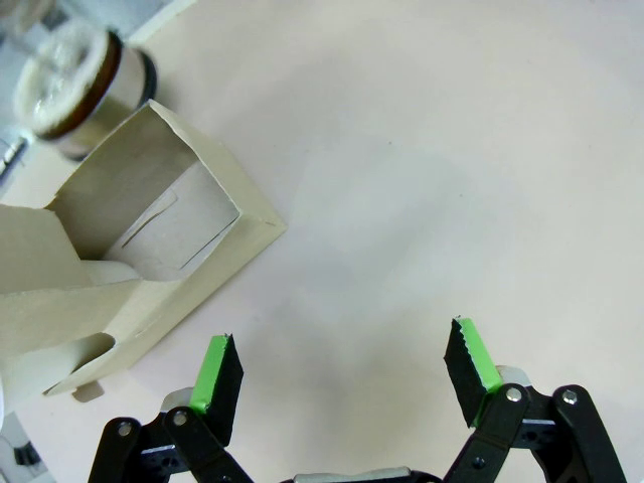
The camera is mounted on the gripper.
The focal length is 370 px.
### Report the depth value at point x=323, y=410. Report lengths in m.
Point x=323, y=410 is at a depth of 0.235 m.

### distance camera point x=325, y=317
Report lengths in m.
Point x=325, y=317 is at a depth of 0.238 m.

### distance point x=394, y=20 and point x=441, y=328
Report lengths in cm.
The Euclidean distance from point x=394, y=20 to point x=441, y=328 measures 23.0 cm.

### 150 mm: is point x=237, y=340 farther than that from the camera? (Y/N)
Y

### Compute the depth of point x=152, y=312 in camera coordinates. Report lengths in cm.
Looking through the camera, point x=152, y=312 is about 18.3 cm away.

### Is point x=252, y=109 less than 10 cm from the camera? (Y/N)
N

